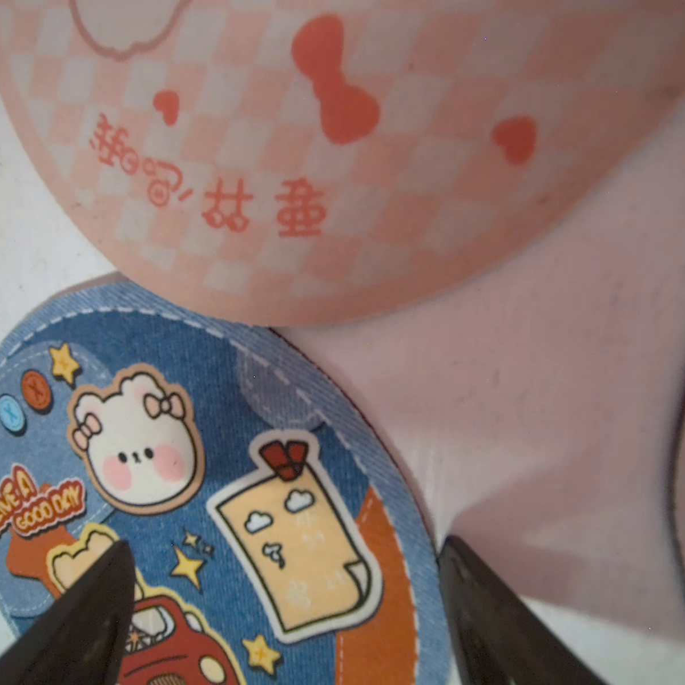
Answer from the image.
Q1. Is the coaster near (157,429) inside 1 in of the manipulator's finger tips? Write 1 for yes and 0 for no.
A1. 0

